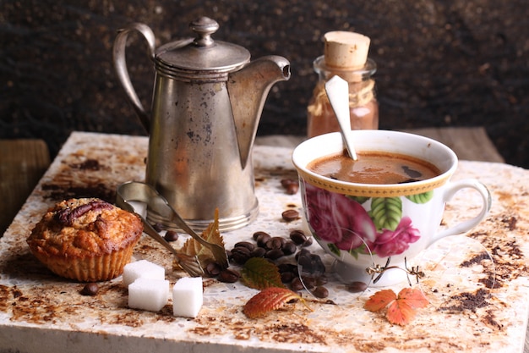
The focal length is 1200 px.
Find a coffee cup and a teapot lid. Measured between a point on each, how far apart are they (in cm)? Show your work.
Coffee cup: pixel (380, 208), depth ≈ 65.8 cm
Teapot lid: pixel (202, 51), depth ≈ 74.0 cm
Gap in the image plane ≈ 13.9 cm
Depth gap = 74.0 - 65.8 = 8.2 cm
Total distance = √(gap in the image plane² + depth gap²) = √(13.9² + 8.2²) = 16.1 cm
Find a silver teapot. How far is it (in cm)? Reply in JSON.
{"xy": [203, 124], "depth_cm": 74.2}
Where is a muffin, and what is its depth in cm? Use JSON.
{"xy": [85, 239], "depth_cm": 68.4}
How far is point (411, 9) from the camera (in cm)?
108.4
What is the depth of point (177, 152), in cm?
74.9
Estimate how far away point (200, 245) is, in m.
0.715
